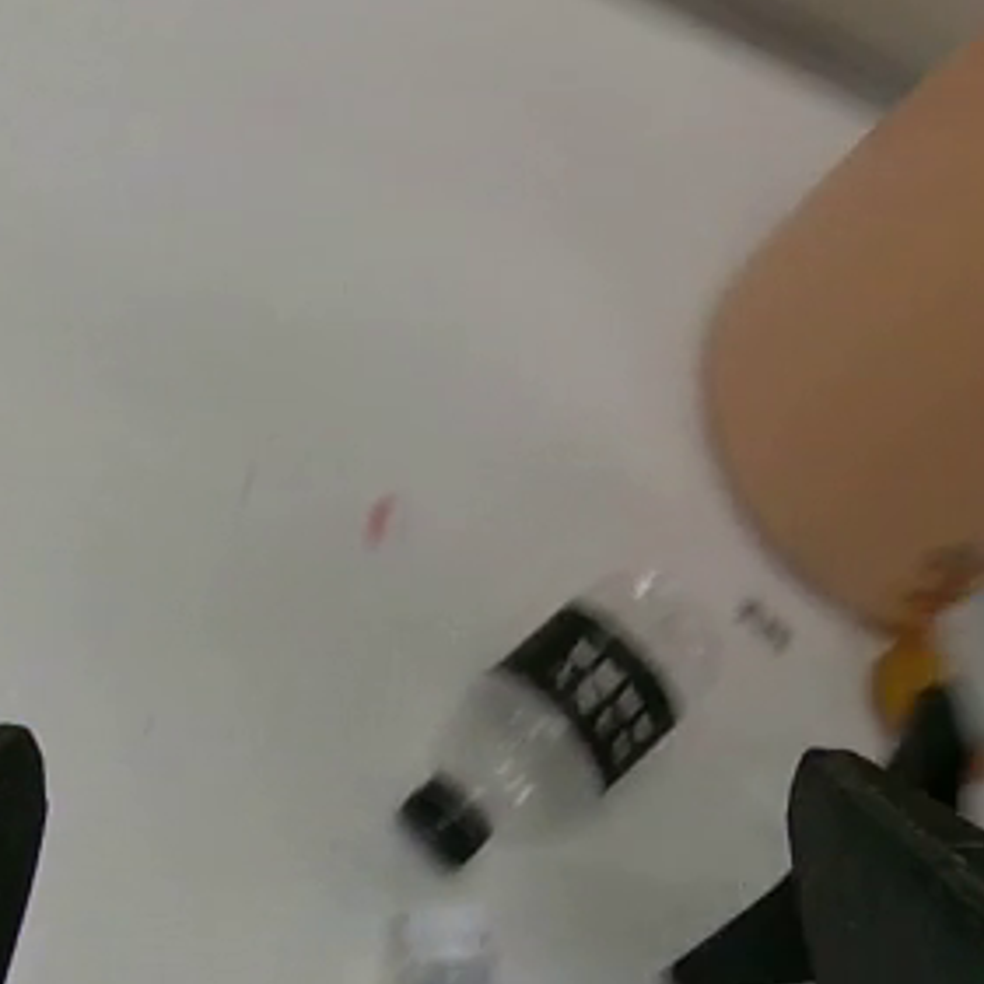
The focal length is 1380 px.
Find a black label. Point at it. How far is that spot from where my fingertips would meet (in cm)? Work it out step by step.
Where the fingertips would meet: pixel (409, 769), depth: about 14.9 cm
Black label: pixel (579, 663), depth: about 49.8 cm
Ahead = object depth - fingertip depth = 49.8 - 14.9 = 34.9 cm
Right of the fingertips: about 4.7 cm
Down from the fingertips: about 0.1 cm
Distance = sqrt(ahead^2 + right^2 + down^2) = sqrt(34.9^2 + 4.7^2 + 0.1^2) = 35.2 cm
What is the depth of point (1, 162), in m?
0.525
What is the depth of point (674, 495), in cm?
60.9
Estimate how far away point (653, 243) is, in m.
0.646
